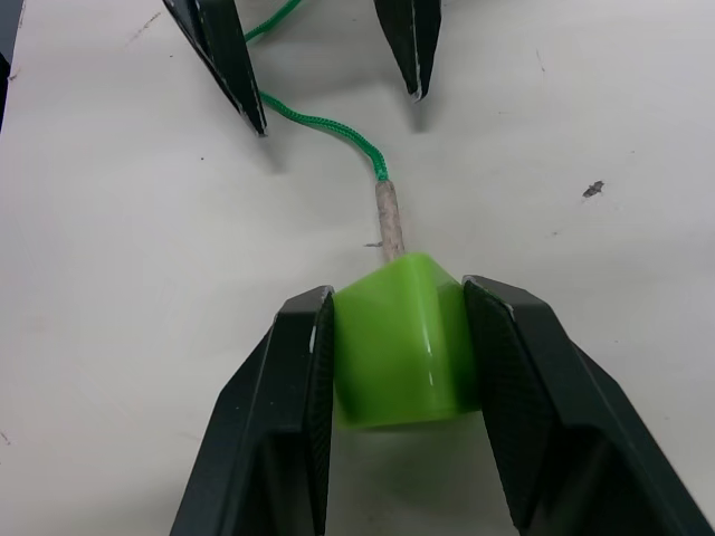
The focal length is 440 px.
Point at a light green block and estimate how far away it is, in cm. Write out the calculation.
Location: (402, 334)
Endpoints: (392, 262), (410, 424)
Apparent span = √((410 - 392)² + (424 - 262)²) = 163 px
Actual span ≈ 2.9 cm
Distance from the camera = focal length · actual span / apparent span = 440 · 2.9 / 163 = 7.8 cm
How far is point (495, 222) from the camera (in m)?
0.111
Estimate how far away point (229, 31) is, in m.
0.100
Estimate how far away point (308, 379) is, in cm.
6.5
